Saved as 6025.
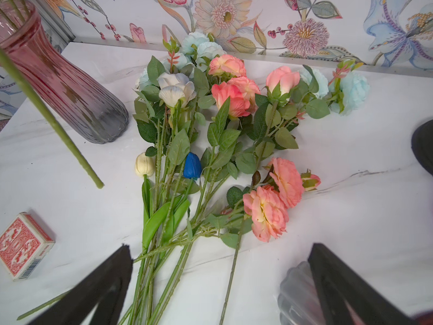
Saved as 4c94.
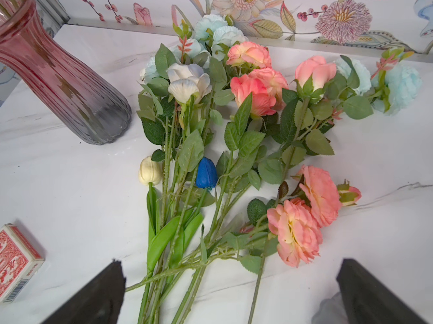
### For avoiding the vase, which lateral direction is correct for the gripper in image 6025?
right

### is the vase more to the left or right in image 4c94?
left

